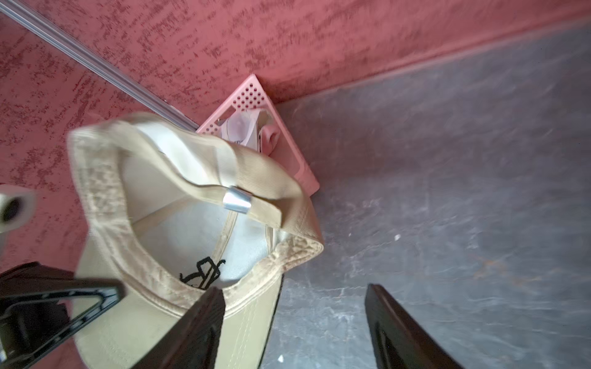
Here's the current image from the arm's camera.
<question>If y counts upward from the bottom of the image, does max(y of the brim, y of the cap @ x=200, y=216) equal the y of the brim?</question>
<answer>no</answer>
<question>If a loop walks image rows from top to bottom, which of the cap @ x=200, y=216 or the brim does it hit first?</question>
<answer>the cap</answer>
